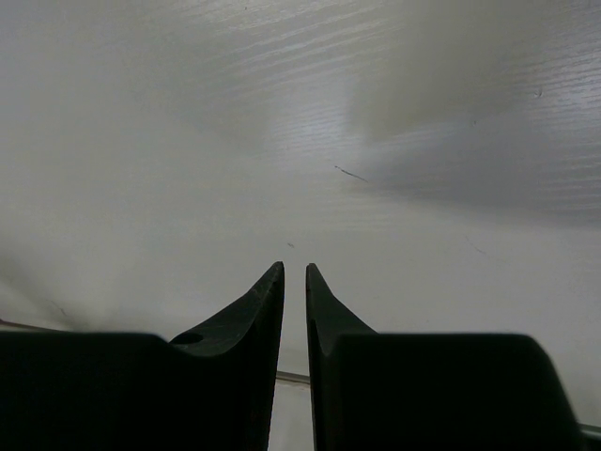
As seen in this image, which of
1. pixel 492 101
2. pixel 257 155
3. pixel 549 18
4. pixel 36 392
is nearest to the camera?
pixel 36 392

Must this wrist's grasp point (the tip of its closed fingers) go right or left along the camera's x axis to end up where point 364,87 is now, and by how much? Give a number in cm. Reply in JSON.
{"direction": "right", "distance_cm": 2.7}

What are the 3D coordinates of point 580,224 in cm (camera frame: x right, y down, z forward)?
(11.5, 0.1, 15.4)

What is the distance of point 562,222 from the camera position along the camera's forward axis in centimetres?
15.6

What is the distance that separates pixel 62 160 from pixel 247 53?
6.63 inches

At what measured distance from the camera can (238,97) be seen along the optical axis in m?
0.164

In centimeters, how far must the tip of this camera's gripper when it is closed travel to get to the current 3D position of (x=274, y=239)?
8.1

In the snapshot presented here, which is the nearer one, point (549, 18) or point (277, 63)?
point (549, 18)

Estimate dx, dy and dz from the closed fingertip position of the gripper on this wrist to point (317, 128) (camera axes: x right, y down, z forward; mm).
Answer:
(10, -61, 13)

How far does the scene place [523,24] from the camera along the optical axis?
0.112 metres

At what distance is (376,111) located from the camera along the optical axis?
14.8 cm

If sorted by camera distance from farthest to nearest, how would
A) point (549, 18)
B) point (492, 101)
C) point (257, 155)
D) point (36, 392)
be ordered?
point (257, 155)
point (492, 101)
point (549, 18)
point (36, 392)

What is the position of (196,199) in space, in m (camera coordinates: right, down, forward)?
(-0.068, -0.014, 0.225)

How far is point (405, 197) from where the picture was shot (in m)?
0.174

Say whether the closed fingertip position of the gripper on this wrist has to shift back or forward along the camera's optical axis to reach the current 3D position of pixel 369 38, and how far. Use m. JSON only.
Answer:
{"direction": "back", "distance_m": 0.020}

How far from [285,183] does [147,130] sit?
7.9 centimetres

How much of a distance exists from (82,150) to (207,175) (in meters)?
0.088

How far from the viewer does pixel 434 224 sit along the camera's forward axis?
0.180 metres

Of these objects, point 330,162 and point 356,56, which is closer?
point 356,56

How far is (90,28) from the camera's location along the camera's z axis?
162 mm

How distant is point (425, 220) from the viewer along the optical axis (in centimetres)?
18.0

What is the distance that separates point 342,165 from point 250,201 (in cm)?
6.4

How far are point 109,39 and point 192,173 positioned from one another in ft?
0.244

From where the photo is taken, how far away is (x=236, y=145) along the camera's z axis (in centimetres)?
18.4

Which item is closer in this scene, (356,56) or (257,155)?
(356,56)

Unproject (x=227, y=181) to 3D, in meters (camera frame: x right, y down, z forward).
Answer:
(-0.045, -0.023, 0.205)

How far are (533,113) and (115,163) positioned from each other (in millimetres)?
220
